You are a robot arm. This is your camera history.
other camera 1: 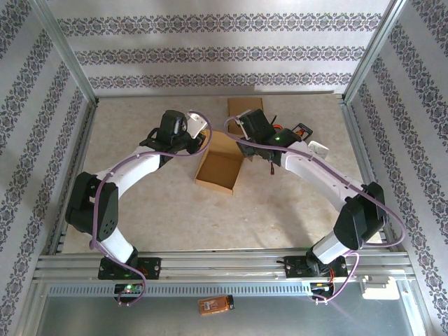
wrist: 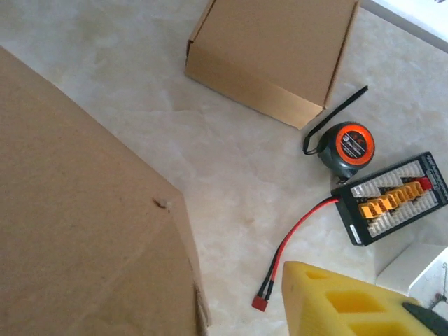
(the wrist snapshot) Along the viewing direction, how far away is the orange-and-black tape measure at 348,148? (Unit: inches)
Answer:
I'd estimate 11.5 inches.
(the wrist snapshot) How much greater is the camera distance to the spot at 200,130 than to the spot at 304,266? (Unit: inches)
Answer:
8.4 inches, approximately.
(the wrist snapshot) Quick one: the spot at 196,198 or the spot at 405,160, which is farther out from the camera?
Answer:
the spot at 405,160
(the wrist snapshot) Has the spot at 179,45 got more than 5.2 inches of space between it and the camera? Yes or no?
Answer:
Yes.
